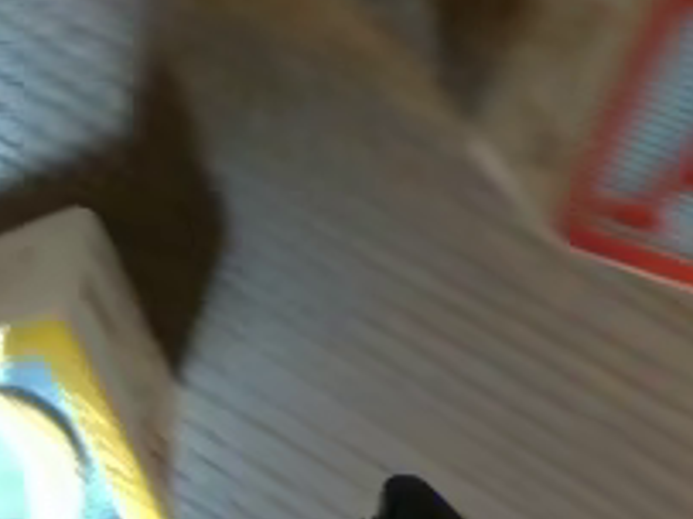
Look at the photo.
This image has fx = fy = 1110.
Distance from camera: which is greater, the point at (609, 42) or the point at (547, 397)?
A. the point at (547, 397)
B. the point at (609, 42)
A
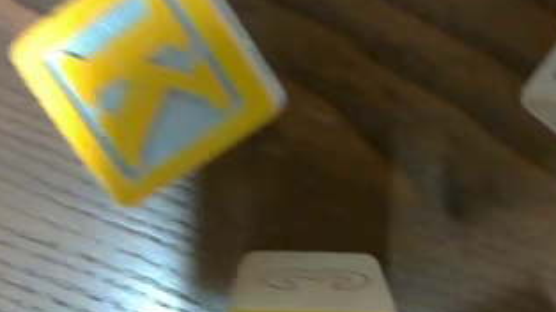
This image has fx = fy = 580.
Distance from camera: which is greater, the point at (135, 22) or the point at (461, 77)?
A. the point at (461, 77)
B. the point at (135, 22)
A
